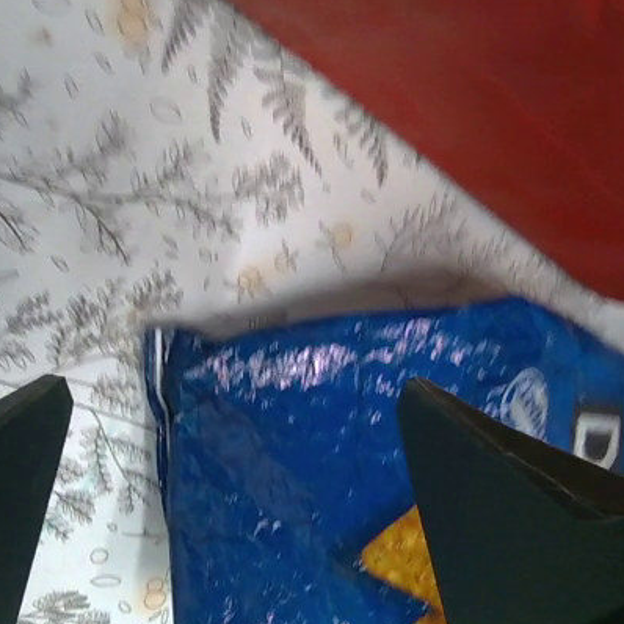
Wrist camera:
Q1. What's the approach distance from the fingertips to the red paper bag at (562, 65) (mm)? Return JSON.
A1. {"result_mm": 55}

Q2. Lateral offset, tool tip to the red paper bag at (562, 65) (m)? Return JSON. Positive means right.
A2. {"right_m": 0.078}

